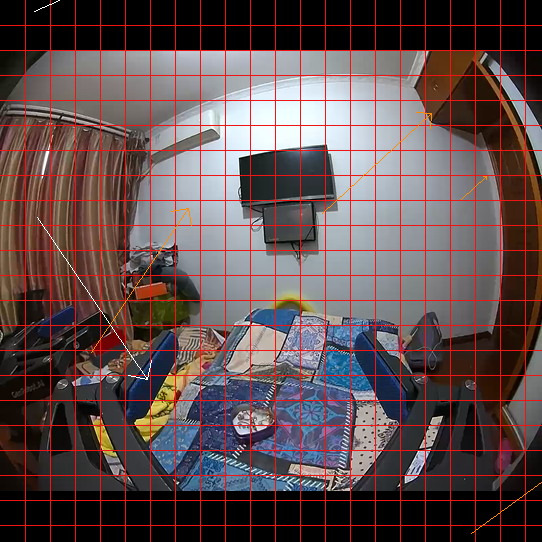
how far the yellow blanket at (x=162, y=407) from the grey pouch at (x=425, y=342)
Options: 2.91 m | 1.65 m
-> 1.65 m
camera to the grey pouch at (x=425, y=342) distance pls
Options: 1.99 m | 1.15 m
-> 1.15 m
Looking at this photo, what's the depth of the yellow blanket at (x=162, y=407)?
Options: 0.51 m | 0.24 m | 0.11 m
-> 0.51 m
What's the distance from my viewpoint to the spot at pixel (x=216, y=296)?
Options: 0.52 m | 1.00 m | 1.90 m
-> 1.90 m
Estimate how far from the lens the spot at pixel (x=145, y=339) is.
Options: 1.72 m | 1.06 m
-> 1.72 m
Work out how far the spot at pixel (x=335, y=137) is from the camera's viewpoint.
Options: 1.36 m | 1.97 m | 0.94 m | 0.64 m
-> 1.36 m
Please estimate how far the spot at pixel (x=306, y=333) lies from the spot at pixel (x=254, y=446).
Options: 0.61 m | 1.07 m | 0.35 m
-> 0.61 m
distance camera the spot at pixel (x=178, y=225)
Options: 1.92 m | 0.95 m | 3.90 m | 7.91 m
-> 1.92 m
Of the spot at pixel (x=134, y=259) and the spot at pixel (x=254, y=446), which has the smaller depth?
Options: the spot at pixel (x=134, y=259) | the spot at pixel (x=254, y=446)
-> the spot at pixel (x=254, y=446)
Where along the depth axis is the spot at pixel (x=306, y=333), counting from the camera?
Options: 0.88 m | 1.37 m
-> 0.88 m
